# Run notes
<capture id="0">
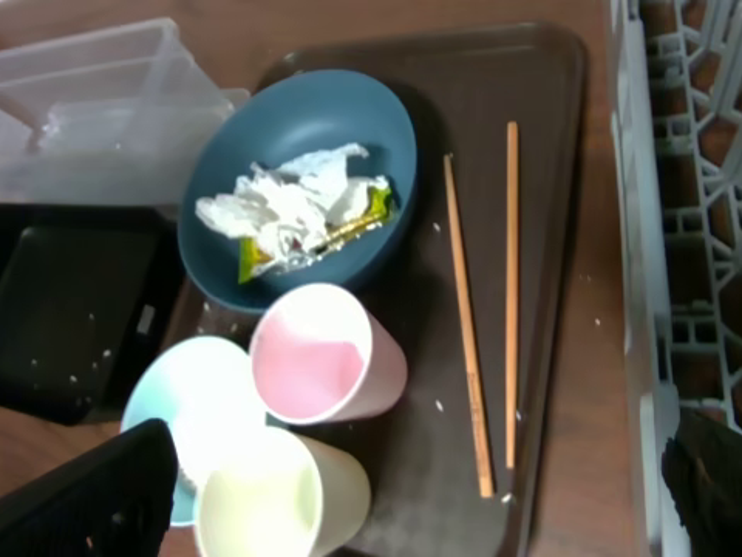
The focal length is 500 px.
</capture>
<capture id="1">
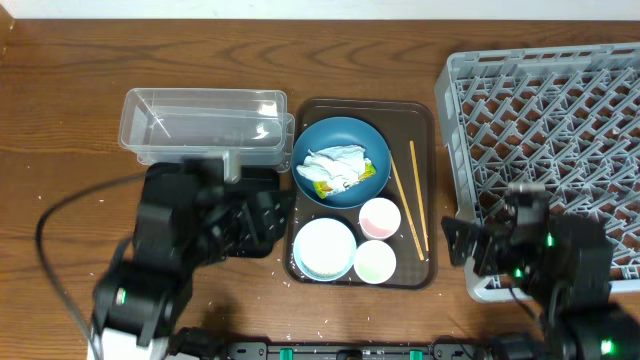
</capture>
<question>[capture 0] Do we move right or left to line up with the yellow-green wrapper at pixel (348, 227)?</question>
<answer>Left!</answer>
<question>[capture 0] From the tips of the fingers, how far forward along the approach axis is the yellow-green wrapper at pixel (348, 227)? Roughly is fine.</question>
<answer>11 in from the fingertips.</answer>
